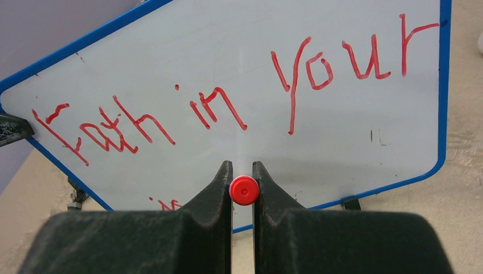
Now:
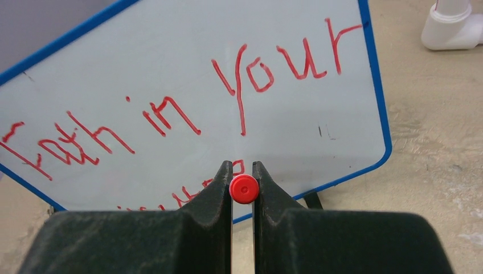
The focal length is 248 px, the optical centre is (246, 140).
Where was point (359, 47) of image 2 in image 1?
[430, 48]
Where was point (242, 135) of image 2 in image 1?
[289, 133]
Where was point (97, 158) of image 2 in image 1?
[136, 147]
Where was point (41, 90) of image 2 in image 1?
[90, 72]
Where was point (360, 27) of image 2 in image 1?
[436, 25]
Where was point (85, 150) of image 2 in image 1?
[126, 137]
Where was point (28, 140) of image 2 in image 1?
[71, 123]
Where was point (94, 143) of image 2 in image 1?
[135, 131]
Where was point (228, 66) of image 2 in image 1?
[287, 60]
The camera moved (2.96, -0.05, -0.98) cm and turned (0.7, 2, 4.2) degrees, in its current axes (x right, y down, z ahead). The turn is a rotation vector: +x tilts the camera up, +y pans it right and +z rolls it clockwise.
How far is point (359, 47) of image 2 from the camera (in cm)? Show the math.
Same point in image 1: (430, 48)
Lens distortion: small
With the camera's turn undone = (430, 48) rotated by (-0.7, -2, -4.2) degrees = (409, 41)
Shift in x = 409 − 359 = 50 px
Pixels from centre = 409 − 246 = 163 px
Depth = (focal length × move right − pixels from centre × move ahead) ÷ shift = (248 × 2.96 − 163 × (-0.98)) ÷ 50 = (734.08 − (-159.74)) ÷ 50 = 893.82 ÷ 50 = 17.9 cm
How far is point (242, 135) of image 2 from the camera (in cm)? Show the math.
Same point in image 1: (289, 133)
Lens distortion: small
With the camera's turn undone = (289, 133) rotated by (-0.7, -2, -4.2) degrees = (280, 133)
Shift in x = 280 − 242 = 38 px
Pixels from centre = 280 − 246 = 34 px
Depth = (focal length × move right − pixels from centre × move ahead) ÷ shift = (248 × 2.96 − 34 × (-0.98)) ÷ 38 = (734.08 − (-33.32)) ÷ 38 = 767.4 ÷ 38 = 20.2 cm
